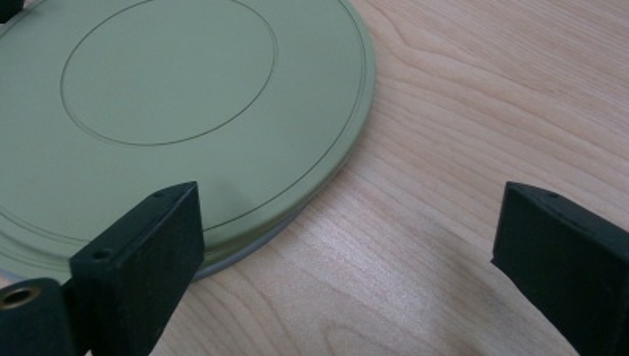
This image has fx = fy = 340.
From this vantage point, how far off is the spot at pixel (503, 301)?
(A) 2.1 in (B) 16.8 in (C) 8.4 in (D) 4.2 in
(D)
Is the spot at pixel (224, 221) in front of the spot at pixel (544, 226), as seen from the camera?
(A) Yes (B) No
(B)
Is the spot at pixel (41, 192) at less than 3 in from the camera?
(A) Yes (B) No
(B)
